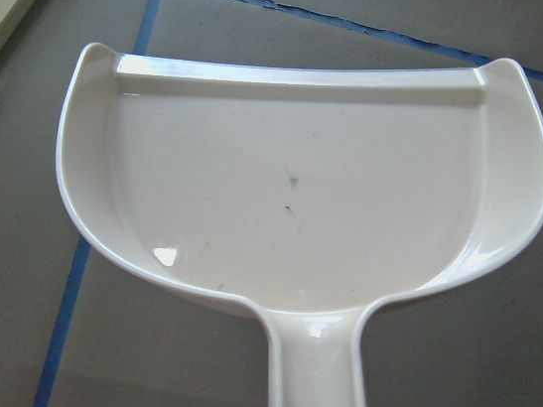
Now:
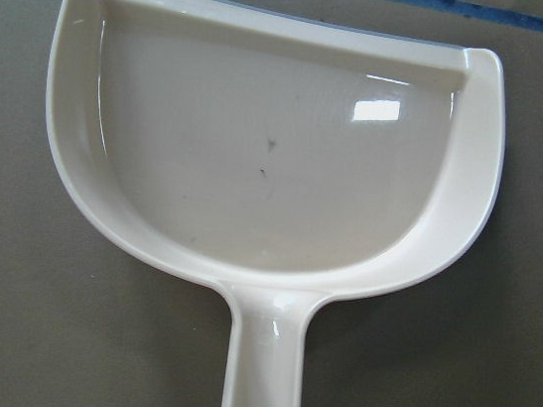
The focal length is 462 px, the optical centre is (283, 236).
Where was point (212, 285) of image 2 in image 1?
moved
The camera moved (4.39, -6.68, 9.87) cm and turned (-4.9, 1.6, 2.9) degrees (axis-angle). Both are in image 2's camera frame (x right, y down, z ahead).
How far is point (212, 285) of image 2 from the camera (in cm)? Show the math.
In image 1: it moved, so can't triangulate
Estimated depth ≈ 23.3 cm
